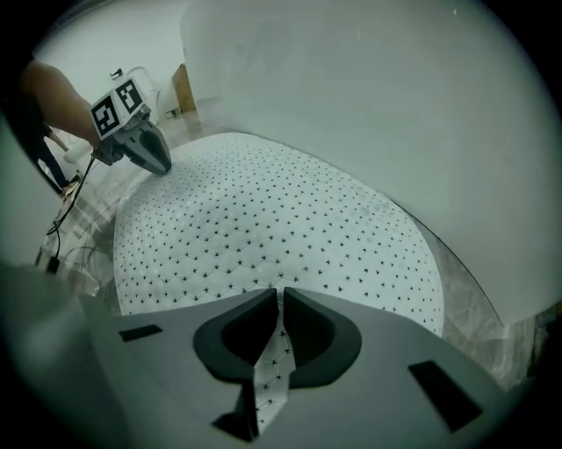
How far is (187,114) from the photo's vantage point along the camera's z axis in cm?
118.6
